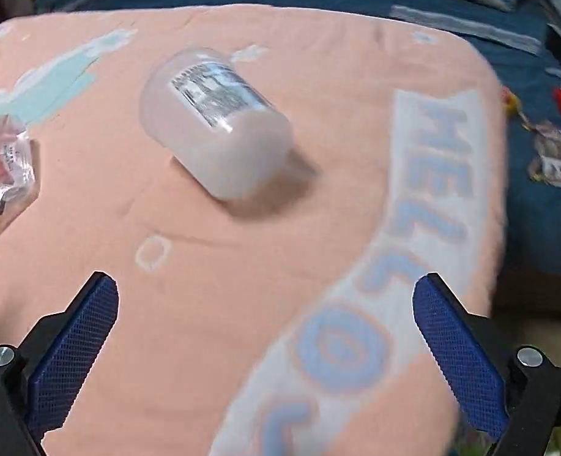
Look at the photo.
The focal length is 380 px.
Distance, the spot at column 213, row 245 to the spot at column 214, row 340?
(A) 70 millimeters
(B) 134 millimeters
(C) 19 millimeters
(D) 36 millimeters
(A)

Tell which is farther away: the spot at column 490, row 355 or the spot at column 559, row 14.
(A) the spot at column 559, row 14
(B) the spot at column 490, row 355
(A)

distance from camera to the spot at column 442, row 16?
(A) 1086 millimeters
(B) 529 millimeters
(A)

Kindly provide the distance between the spot at column 442, row 16 and the spot at column 559, row 14.
(A) 891 millimeters
(B) 482 millimeters
(B)

Length of the straight line joining the spot at column 123, row 164 and the spot at column 487, row 97?
(A) 207 millimeters
(B) 655 millimeters
(C) 369 millimeters
(D) 117 millimeters
(C)

